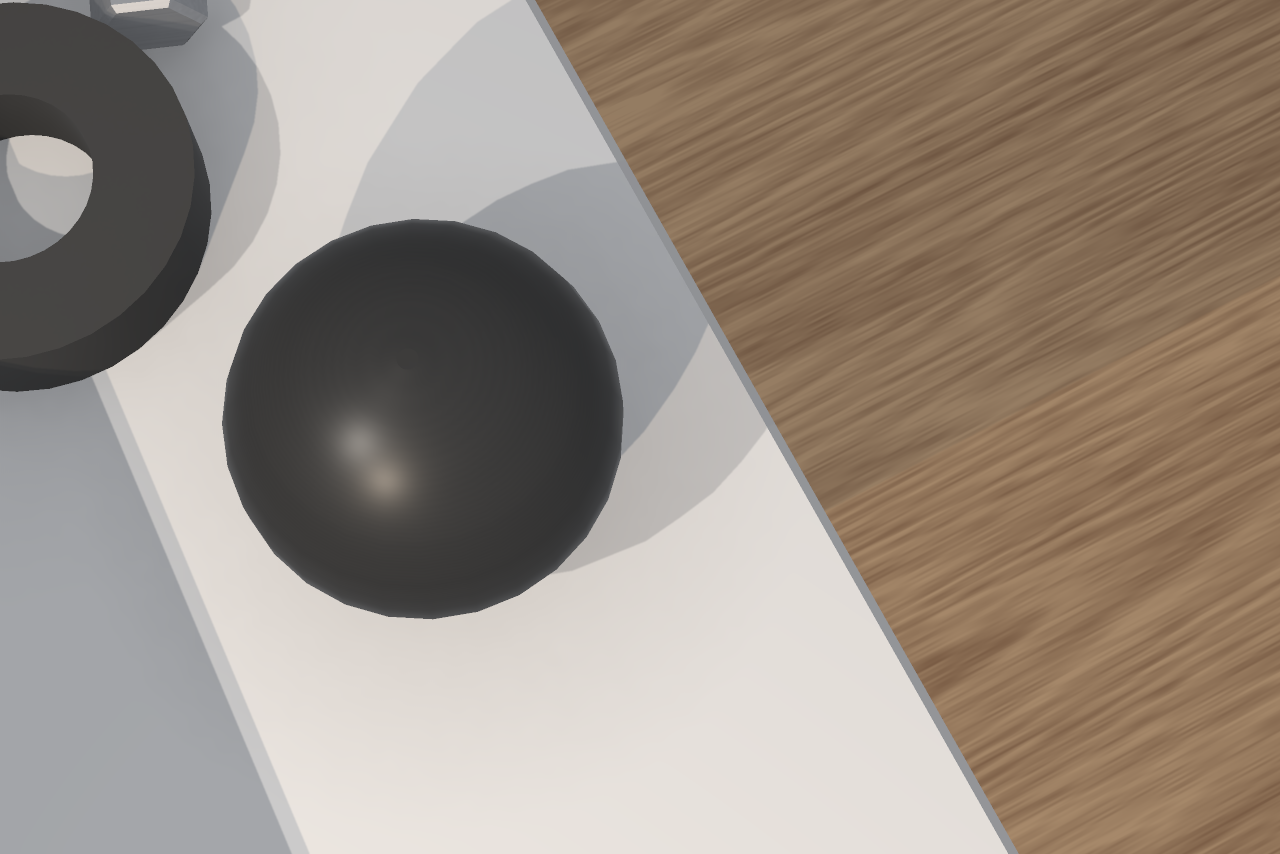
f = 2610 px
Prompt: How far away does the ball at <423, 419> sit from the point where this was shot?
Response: 0.403 m

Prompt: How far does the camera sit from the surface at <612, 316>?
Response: 0.477 m

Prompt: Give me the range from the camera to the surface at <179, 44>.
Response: 0.490 m

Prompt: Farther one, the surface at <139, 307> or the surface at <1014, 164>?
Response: the surface at <1014, 164>

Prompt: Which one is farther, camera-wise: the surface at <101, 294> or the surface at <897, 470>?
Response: the surface at <897, 470>

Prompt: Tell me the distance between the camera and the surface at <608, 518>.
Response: 0.466 m

